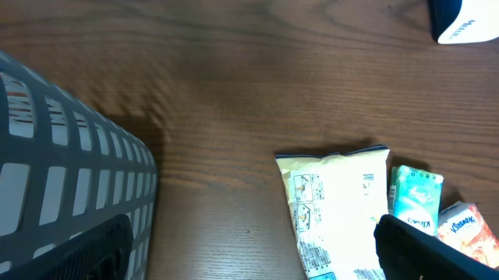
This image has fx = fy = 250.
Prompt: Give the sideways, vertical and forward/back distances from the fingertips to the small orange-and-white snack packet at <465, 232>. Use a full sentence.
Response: Relative to the jaws and in their own frame, the small orange-and-white snack packet at <465, 232> is 9.8 inches to the right, 6.0 inches down and 5.6 inches forward.

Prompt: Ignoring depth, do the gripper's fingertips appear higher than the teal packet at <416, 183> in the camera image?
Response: No.

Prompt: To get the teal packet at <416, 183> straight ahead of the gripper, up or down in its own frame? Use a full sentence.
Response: In gripper coordinates, pointing straight at the teal packet at <416, 183> requires the gripper to move down.

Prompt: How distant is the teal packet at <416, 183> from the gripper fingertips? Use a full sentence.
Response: The separation between the fingertips and the teal packet at <416, 183> measures 11.1 inches.

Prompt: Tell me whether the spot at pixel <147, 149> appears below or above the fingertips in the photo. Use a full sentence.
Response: The spot at pixel <147, 149> appears above the fingertips in the photo.

